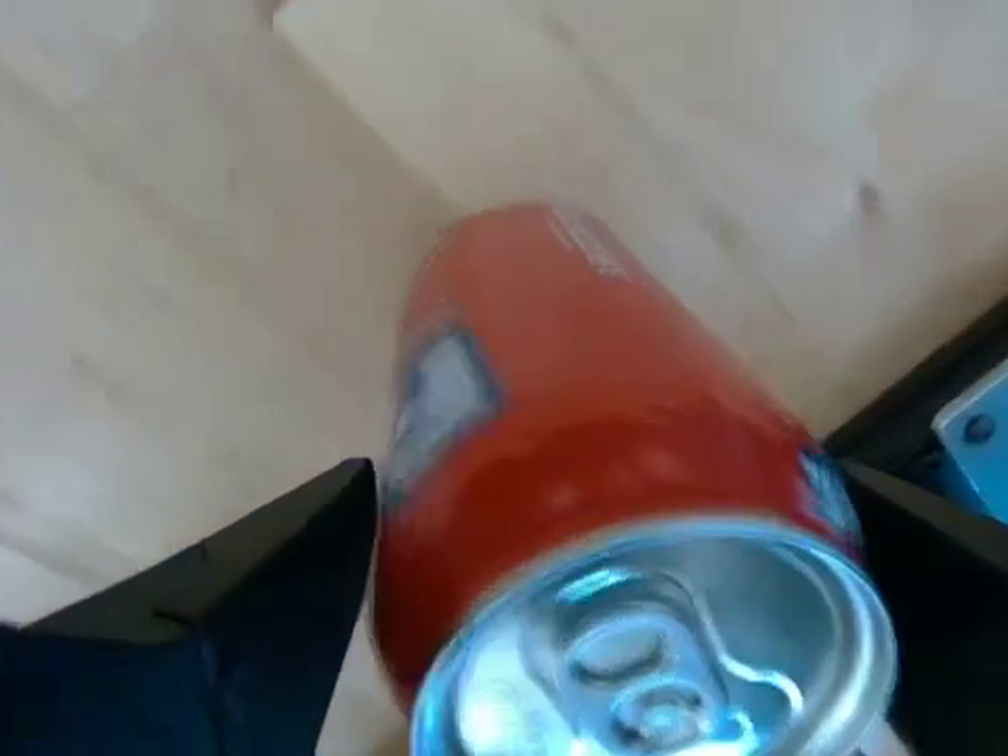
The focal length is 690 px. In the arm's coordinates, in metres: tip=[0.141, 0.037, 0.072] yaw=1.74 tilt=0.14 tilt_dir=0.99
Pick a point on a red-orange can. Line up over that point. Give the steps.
Red-orange can: at (584, 463)
Where the gripper would land: (607, 492)
Gap right in the picture ~ -0.008 m
Gap up in the picture ~ 0.024 m
Picture right, in the arm's axes = (cos(yaw), sin(yaw)) = (cos(1.74), sin(1.74)) = (-0.168, 0.986)
Picture up, in the arm's axes = (-sin(yaw), cos(yaw)) = (-0.986, -0.168)
Move = gap right * picture right + gap up * picture up = -0.008 * (-0.168, 0.986) + 0.024 * (-0.986, -0.168) = (-0.022, -0.012) m
Target = tip + move = (0.141, 0.037) + (-0.022, -0.012) = (0.119, 0.025) m
Length of the move = sqrt((-0.022)**2 + (-0.012)**2) = 0.025 m
Lined up to begin with (within 0.02 m)? 0.025 >= 0.02, so no
